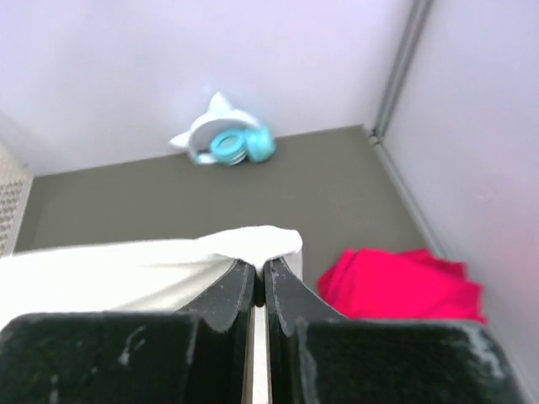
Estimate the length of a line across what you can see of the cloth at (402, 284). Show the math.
Actual size ≈ 27.3 cm
Opposite edges: (318, 281), (481, 287)
Size in the image = √((481 - 318)² + (287 - 281)²) = 163 px
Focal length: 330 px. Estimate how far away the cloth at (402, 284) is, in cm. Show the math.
Distance = focal length · actual size / size in the image = 330 · 27.3 / 163 = 55.3 cm
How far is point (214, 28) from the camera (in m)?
0.587
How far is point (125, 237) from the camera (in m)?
0.669
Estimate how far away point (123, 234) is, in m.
0.674
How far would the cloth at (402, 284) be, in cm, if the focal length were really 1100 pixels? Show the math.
Distance = focal length · actual size / size in the image = 1100 · 27.3 / 163 = 184.2 cm
